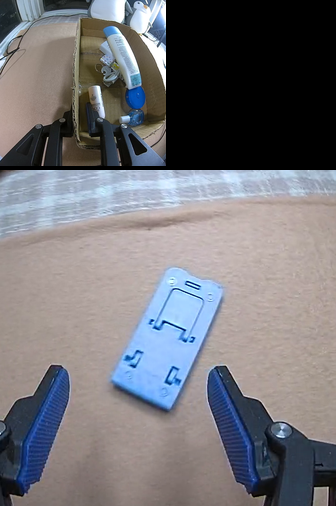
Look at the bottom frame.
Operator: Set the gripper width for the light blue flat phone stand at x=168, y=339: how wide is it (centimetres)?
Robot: 3.7 centimetres, roughly.
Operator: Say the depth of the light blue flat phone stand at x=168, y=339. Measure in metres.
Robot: Roughly 0.161 metres.
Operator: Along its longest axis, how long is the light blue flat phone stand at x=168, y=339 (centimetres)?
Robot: Roughly 7.7 centimetres.
